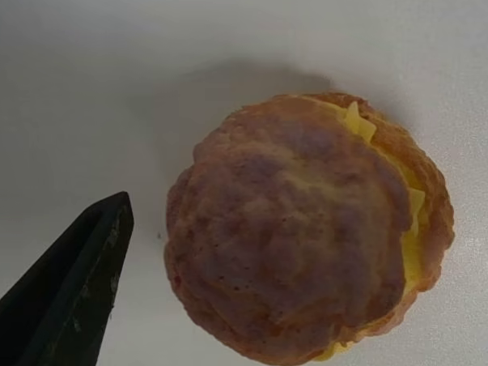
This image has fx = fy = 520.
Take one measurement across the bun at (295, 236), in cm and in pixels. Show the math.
Physical size ≈ 7.3 cm
Edges: (198, 325), (408, 133)
Size in pixels = √((408 - 198)² + (325 - 133)²) = 285 px
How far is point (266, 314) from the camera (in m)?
0.121
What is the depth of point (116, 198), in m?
0.118
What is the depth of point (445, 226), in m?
0.140
